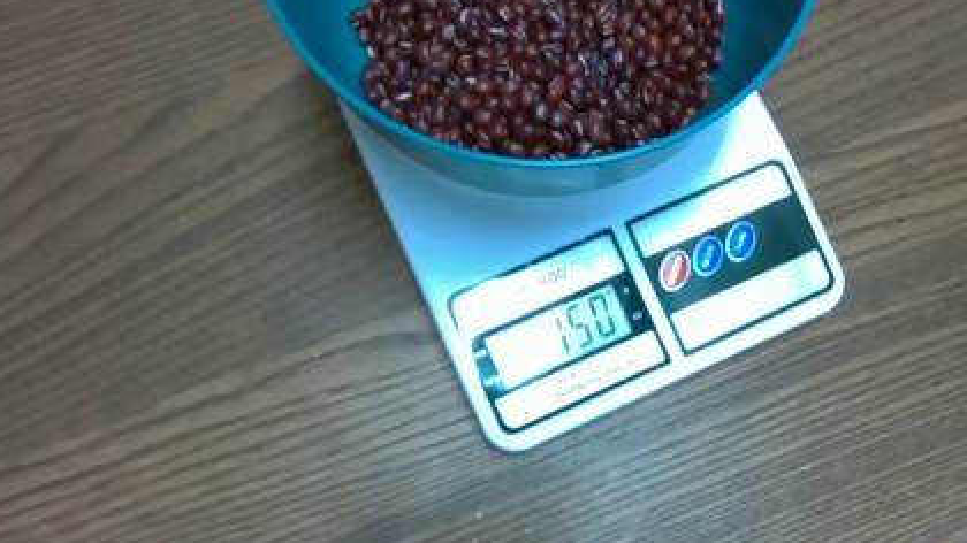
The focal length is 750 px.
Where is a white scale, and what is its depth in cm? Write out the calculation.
Position in the image: (599, 291)
Edges: (419, 286), (777, 129)
Size in pixels = √((777 − 419)² + (286 − 129)²) = 391 px
Real size ≈ 15.2 cm
Distance from the camera = focal length × real size ÷ size in pixels = 750 × 15.2 ÷ 391 = 29.2 cm
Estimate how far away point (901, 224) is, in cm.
31.5
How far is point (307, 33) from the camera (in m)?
0.219
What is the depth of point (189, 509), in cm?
27.5
